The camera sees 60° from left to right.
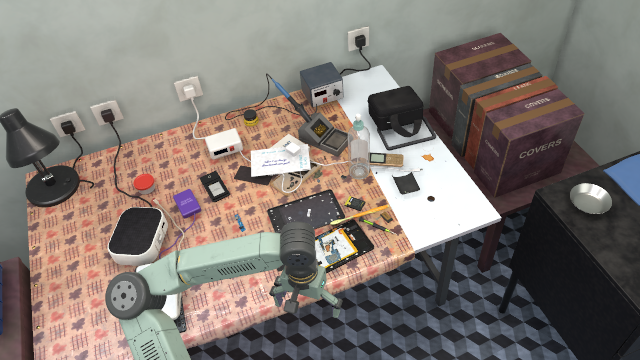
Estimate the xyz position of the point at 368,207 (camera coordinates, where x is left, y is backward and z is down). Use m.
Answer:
(-0.146, -1.676, 0.083)

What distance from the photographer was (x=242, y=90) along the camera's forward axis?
2.011m

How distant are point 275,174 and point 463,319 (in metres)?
1.030

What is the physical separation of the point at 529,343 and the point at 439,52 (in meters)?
1.184

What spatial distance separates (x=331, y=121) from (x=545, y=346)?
3.936 ft

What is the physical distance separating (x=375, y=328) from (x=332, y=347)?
0.190 metres

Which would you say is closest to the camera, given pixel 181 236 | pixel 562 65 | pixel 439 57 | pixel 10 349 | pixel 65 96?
pixel 10 349

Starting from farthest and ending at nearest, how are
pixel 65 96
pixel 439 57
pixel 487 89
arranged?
1. pixel 439 57
2. pixel 487 89
3. pixel 65 96

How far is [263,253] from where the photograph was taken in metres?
1.050

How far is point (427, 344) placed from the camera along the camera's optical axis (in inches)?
85.55

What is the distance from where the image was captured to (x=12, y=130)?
4.543 feet

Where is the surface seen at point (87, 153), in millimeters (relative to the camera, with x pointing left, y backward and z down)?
(818, -1952, -93)

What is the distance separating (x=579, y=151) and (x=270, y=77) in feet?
4.175

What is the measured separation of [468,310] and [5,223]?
1808 millimetres

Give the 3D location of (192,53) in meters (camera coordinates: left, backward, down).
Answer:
(0.420, -1.828, -0.417)

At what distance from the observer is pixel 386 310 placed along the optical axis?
7.479ft

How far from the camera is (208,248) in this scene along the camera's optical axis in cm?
109.9

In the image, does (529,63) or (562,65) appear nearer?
(529,63)

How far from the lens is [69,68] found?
1.706 meters

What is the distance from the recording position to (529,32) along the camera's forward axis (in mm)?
2361

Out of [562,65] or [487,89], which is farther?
[562,65]

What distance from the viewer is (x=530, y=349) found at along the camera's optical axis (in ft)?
6.995

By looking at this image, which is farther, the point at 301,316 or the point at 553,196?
the point at 301,316
